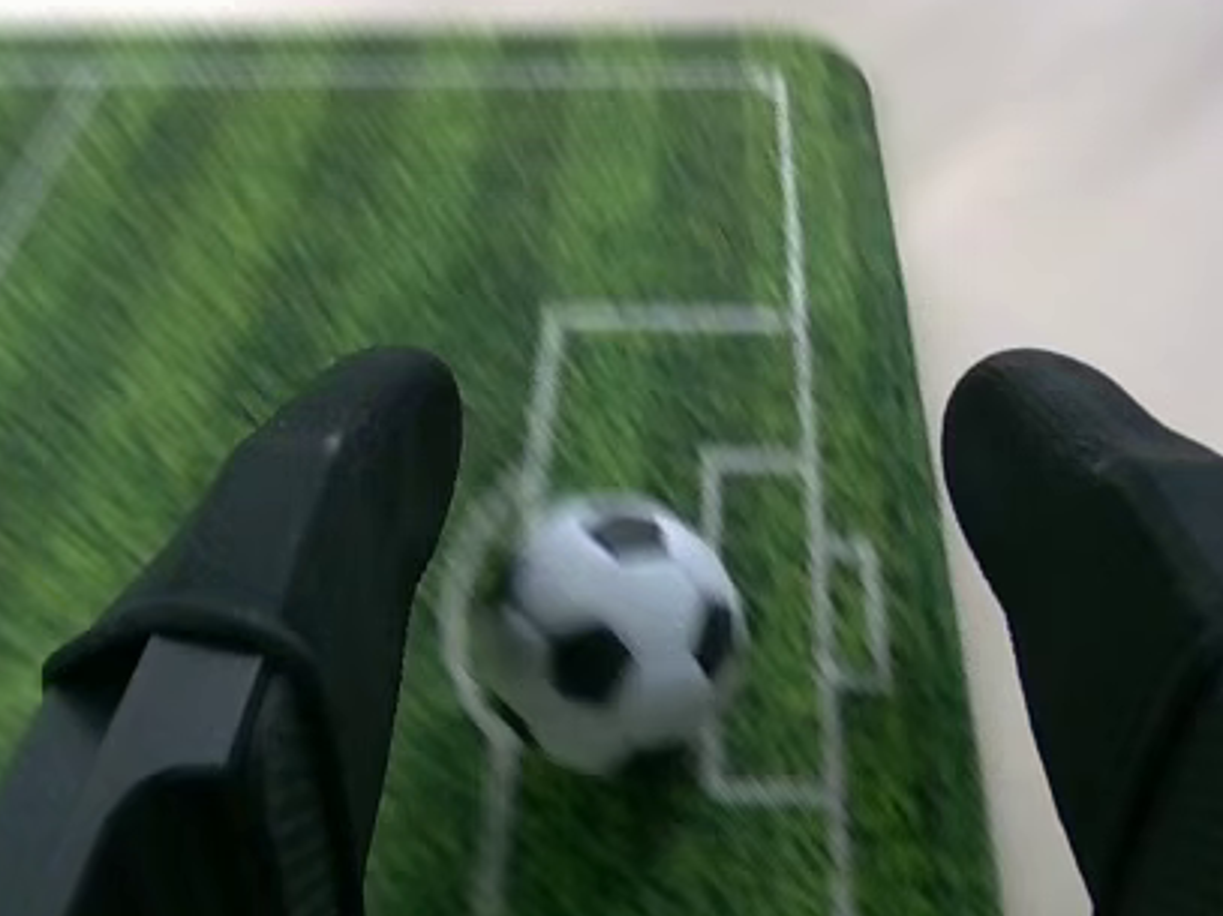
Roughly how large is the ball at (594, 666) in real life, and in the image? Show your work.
Real size ≈ 2.3 cm
Opposite edges: (540, 748), (688, 526)
Size in pixels = √((688 - 540)² + (748 - 526)²) = 267 px
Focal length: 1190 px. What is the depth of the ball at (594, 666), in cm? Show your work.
Depth = focal length × real size / size in pixels = 1190 × 2.3 / 267 = 10.3 cm
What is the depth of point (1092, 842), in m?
0.079
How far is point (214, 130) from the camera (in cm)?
16.6
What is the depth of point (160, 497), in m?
0.123
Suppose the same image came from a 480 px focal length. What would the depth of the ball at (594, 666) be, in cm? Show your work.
Depth = focal length × real size / size in pixels = 480 × 2.3 / 267 = 4.1 cm
